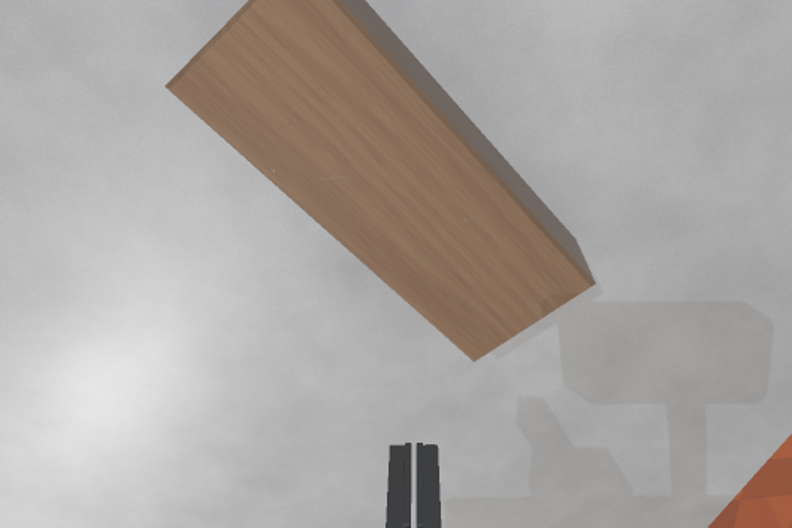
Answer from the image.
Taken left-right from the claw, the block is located 0.9cm to the left.
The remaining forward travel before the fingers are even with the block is 7.2cm.
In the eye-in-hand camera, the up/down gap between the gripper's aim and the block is 4.4cm up.
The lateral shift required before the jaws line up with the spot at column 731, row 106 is 10.8cm to the right.
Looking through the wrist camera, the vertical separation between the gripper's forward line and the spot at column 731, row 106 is 4.8cm up.
